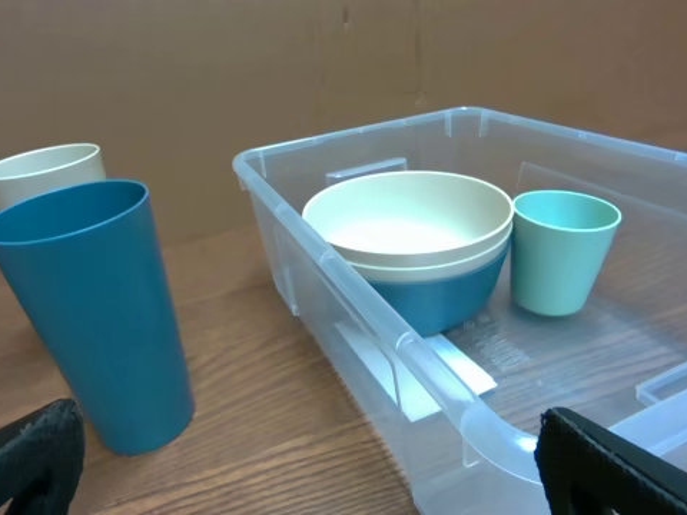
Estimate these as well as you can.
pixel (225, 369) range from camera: 37.4 cm.
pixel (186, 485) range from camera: 28.1 cm.
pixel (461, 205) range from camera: 43.4 cm.
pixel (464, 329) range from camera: 39.0 cm.
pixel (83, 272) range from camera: 23.1 cm.
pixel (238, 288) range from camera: 48.5 cm.
